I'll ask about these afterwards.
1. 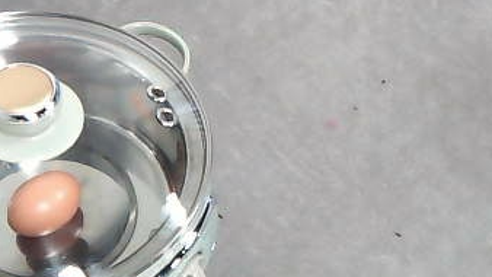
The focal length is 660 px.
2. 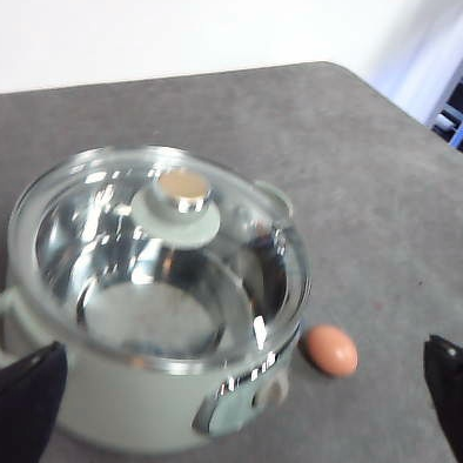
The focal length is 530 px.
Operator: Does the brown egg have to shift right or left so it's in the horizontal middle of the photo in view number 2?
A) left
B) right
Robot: A
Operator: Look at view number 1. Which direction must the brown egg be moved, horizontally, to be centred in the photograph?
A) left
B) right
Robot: B
